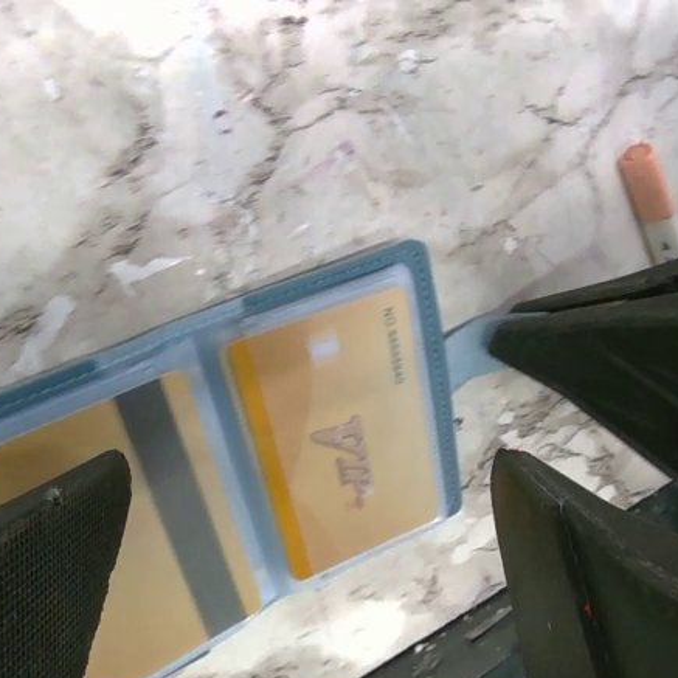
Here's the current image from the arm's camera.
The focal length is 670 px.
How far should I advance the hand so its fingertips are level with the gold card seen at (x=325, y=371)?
The gold card seen at (x=325, y=371): 4.4 cm.

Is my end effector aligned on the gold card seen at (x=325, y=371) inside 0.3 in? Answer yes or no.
no

